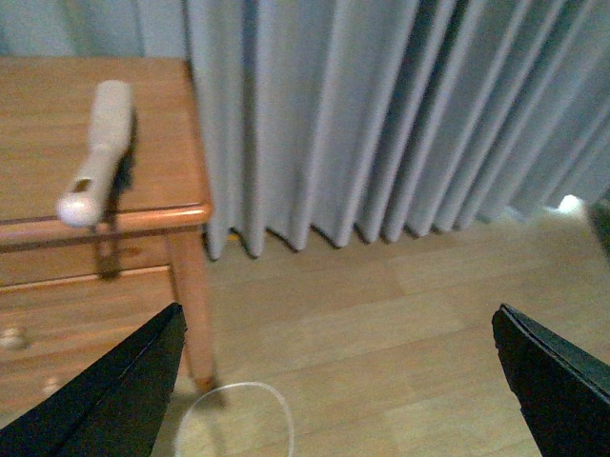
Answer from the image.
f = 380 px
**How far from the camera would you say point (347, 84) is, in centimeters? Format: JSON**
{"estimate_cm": 76}

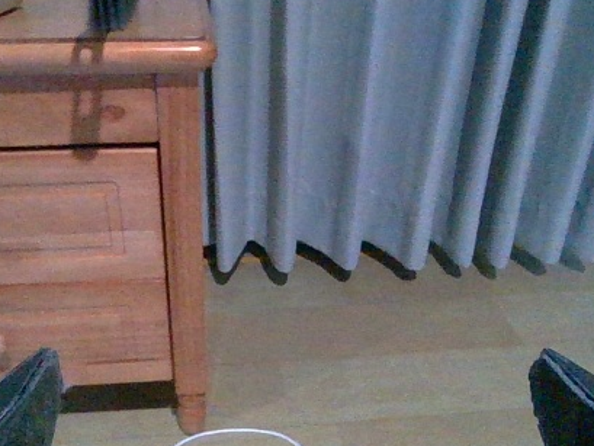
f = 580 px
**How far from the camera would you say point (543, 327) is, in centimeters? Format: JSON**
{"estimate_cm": 105}

